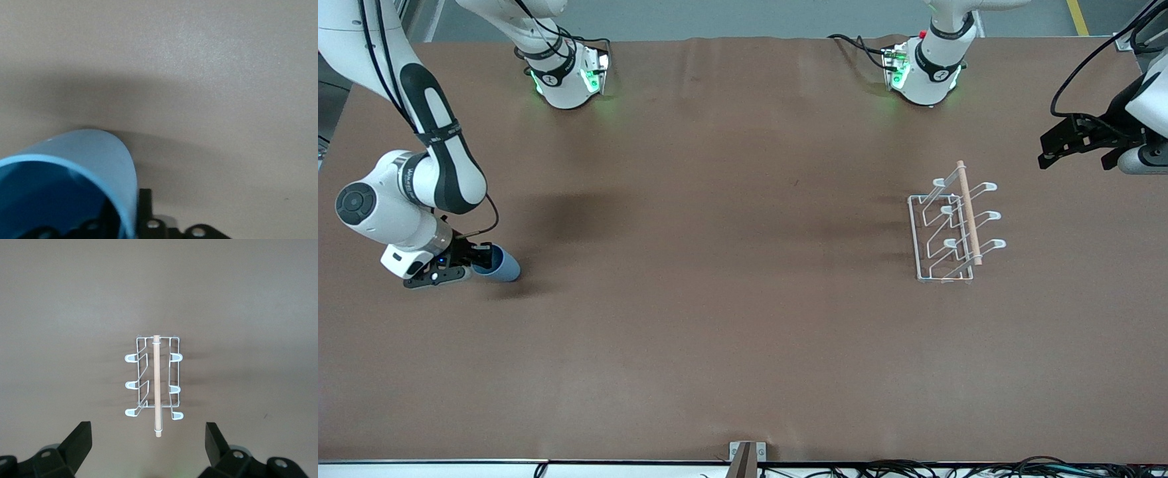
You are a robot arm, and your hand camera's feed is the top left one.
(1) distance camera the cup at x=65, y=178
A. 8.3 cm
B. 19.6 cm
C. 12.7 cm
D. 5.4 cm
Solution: B
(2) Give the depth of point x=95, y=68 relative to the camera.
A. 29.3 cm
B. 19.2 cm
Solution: B
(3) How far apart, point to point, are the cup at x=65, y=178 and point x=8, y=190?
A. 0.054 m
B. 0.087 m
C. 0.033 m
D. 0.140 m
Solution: A
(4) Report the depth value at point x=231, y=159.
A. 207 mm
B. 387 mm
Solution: A
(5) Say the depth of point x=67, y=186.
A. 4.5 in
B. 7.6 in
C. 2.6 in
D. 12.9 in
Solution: B
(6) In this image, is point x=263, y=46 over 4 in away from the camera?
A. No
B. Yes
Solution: B
